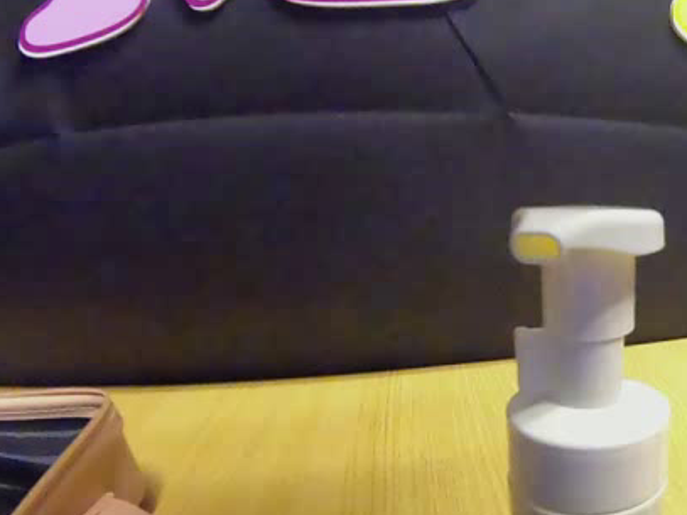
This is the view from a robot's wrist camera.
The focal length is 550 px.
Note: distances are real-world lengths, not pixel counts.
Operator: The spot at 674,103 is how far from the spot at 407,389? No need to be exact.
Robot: Somewhere around 32 centimeters.
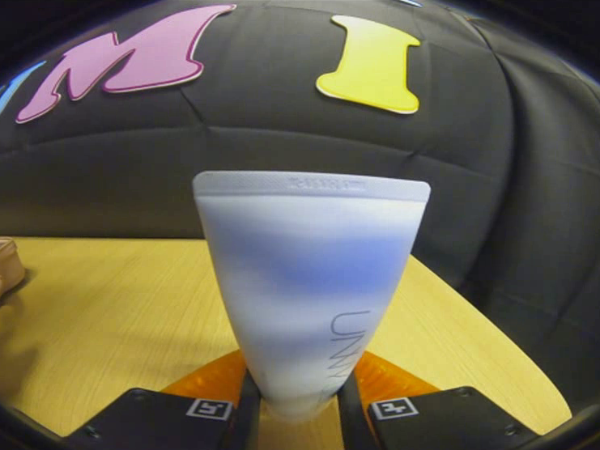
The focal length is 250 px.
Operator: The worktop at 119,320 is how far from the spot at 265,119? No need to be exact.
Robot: Somewhere around 34 centimeters.
